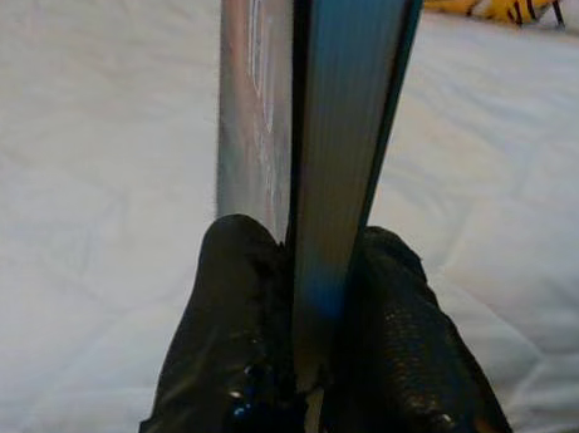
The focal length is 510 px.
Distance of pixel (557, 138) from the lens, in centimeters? 48.0 cm
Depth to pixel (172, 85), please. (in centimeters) 60.7 cm
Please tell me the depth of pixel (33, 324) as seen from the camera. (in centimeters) 34.3 cm
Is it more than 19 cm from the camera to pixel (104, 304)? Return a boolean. True
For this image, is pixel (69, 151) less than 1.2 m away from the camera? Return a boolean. True
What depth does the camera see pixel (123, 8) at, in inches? 33.5 in
